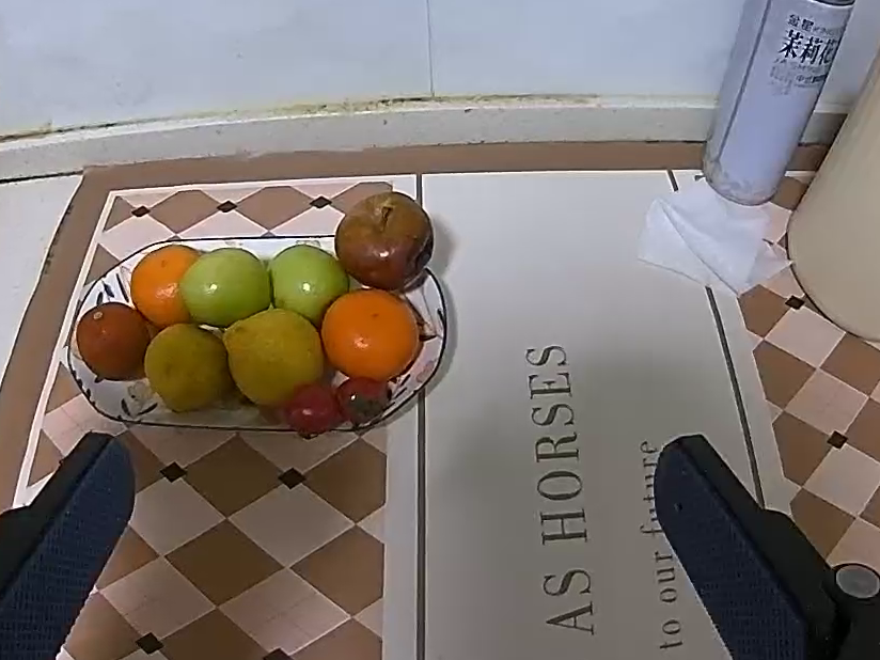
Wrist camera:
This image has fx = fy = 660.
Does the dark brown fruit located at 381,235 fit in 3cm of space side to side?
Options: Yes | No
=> No
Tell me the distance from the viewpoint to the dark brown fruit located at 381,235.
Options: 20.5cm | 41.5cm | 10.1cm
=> 41.5cm
